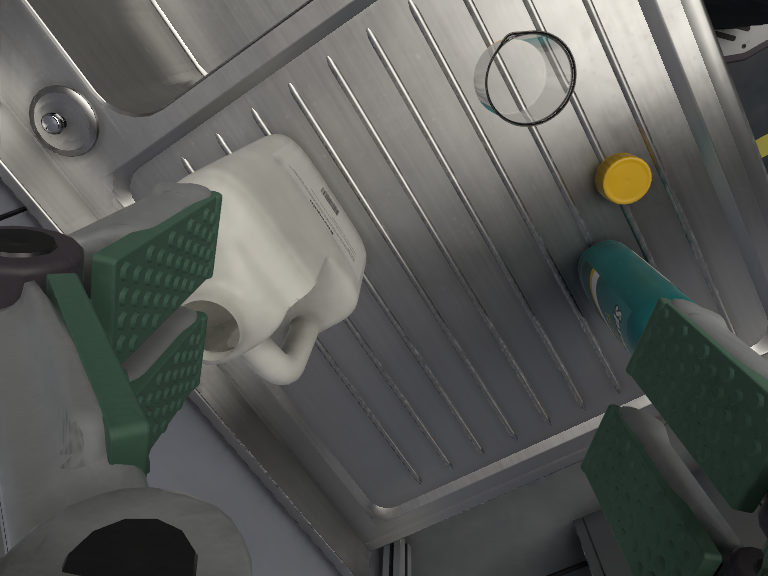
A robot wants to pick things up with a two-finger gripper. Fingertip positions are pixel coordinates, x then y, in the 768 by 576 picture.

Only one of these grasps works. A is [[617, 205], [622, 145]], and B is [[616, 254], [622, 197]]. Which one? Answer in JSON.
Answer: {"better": "A", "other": "finger_hits_object"}

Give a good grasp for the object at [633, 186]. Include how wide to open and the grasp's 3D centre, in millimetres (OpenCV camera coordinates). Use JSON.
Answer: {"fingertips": [[599, 207], [639, 145]], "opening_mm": 68, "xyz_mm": [233, -110, 544]}

